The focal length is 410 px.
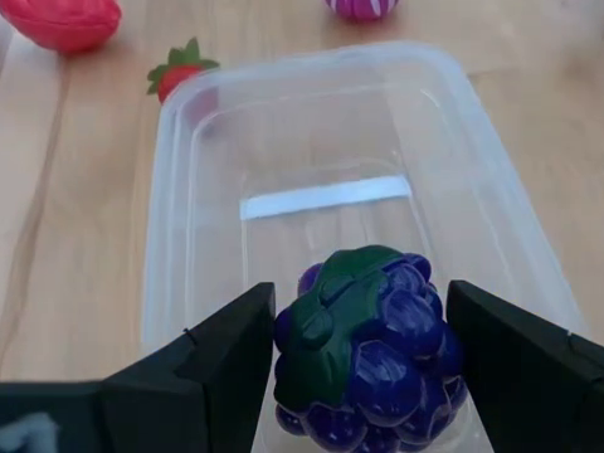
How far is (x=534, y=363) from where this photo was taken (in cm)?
6.7

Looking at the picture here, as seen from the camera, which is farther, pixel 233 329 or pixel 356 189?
pixel 356 189

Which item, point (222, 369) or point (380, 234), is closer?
point (222, 369)

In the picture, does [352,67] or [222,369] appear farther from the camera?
[352,67]

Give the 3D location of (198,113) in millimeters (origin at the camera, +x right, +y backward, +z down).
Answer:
(-43, -172, -47)

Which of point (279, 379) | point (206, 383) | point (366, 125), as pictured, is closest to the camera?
point (206, 383)

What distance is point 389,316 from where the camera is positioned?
82 millimetres

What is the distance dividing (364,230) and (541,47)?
165 millimetres

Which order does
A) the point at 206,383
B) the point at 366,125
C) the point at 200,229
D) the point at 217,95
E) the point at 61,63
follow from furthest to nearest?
the point at 61,63 > the point at 366,125 > the point at 200,229 > the point at 217,95 > the point at 206,383

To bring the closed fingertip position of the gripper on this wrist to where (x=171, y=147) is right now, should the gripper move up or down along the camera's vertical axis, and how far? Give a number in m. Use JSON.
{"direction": "up", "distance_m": 0.049}

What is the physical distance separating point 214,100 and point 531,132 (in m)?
0.158

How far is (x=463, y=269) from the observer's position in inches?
6.72

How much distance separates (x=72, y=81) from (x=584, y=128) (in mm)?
298

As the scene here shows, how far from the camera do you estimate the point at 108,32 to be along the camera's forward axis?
0.860 ft

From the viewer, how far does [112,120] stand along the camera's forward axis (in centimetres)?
24.0

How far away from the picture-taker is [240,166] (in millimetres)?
213

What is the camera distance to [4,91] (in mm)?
264

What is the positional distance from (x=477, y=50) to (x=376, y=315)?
0.715 feet

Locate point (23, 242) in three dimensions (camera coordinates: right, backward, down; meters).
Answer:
(-0.136, -0.204, 0.008)

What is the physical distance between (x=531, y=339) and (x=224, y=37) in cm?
26.2

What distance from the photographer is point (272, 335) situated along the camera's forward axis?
97mm

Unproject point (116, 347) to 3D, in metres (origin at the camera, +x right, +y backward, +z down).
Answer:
(-0.077, -0.172, 0.050)

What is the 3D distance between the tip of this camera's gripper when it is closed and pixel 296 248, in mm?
78

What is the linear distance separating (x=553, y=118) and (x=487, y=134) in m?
0.096

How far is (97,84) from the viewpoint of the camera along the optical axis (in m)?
0.258

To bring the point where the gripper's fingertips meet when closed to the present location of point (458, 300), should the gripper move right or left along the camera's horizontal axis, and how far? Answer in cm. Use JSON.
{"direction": "right", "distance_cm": 2.2}

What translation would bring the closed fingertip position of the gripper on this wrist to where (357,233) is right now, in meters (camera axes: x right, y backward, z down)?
(0.010, -0.076, -0.016)
